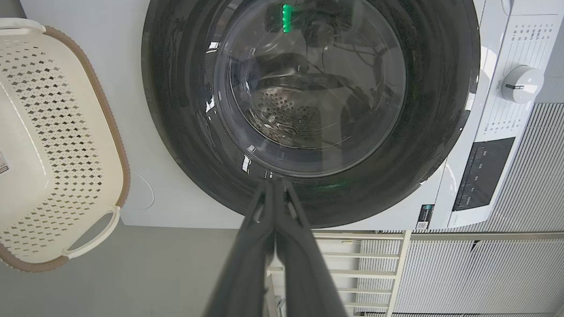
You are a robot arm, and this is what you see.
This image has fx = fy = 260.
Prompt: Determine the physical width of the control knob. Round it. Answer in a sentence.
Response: That'd be about 5 cm.

